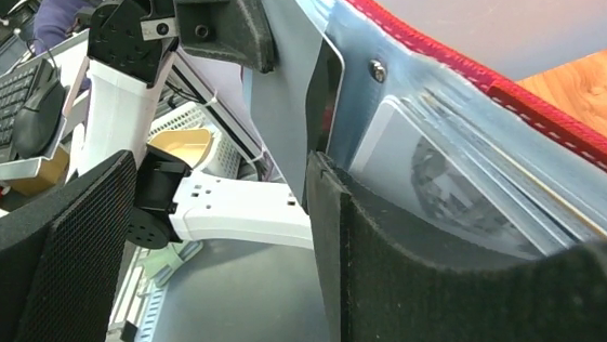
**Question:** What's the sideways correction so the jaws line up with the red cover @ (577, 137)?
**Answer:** Right 6.5 centimetres

